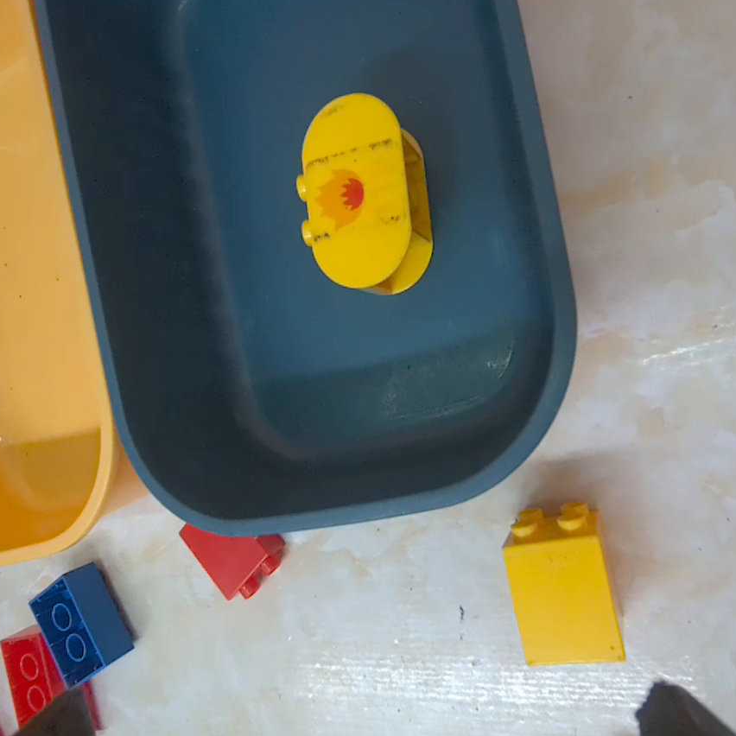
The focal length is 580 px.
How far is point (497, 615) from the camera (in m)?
0.232
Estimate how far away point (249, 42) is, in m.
0.255
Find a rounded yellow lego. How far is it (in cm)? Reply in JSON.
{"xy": [362, 184], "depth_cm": 20.4}
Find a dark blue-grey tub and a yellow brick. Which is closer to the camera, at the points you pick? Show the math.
Dark blue-grey tub: at (310, 403), depth ~ 25.2 cm
Yellow brick: at (552, 551), depth ~ 19.1 cm
Compare the depths: 19.1 < 25.2
Closer to the camera: yellow brick
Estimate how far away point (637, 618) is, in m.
0.212
